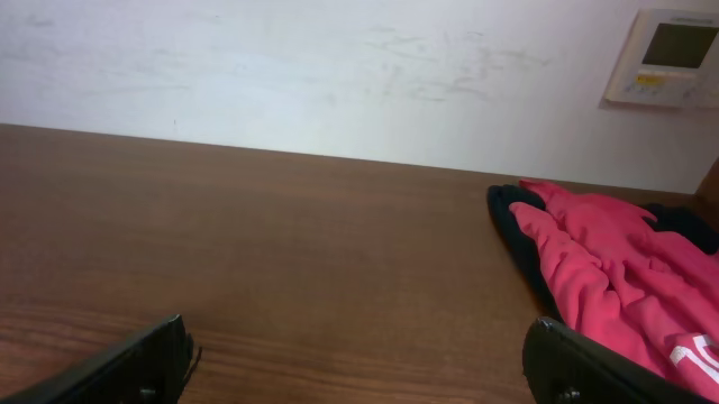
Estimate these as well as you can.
TCP to the red garment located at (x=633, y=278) along tool axis - 0.22 metres.
the red garment left-right relation to gripper - Right.
